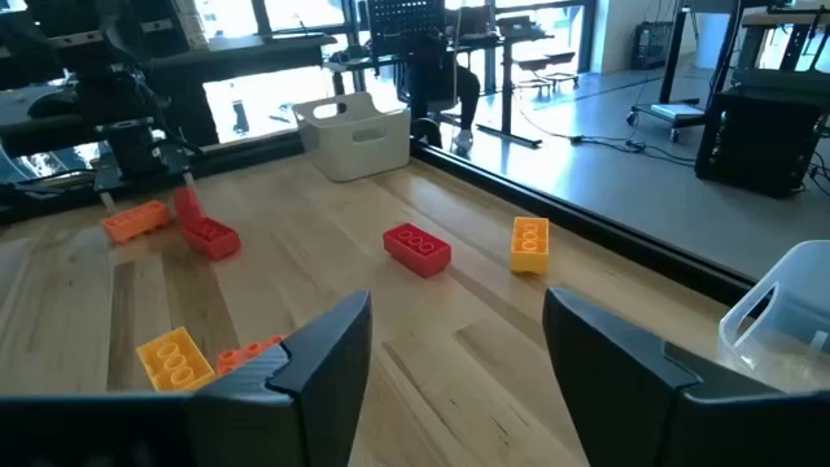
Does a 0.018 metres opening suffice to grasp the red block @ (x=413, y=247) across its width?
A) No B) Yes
A
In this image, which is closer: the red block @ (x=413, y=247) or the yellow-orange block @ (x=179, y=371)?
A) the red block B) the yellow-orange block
B
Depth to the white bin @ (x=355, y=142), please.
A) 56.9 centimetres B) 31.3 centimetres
A
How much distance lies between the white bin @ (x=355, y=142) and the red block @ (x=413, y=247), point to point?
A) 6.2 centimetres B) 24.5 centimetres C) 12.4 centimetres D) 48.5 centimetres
B
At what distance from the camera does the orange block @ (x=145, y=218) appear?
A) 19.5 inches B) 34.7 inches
A
